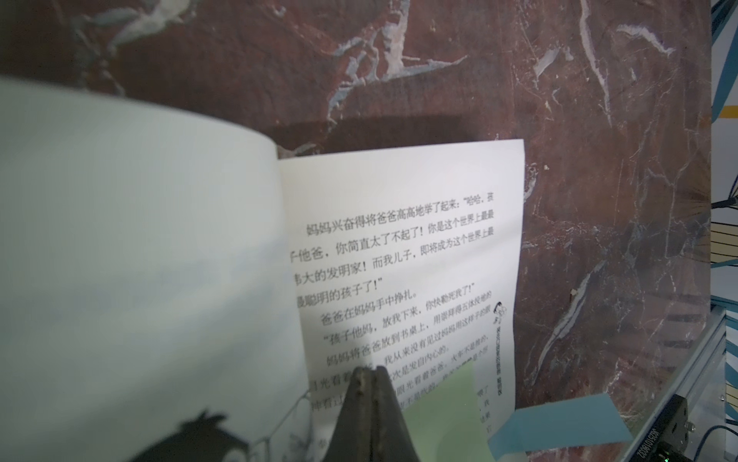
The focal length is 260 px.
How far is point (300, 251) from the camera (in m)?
0.087
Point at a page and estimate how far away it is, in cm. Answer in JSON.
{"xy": [406, 220], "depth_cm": 10.0}
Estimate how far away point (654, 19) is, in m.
0.248
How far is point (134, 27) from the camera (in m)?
0.082
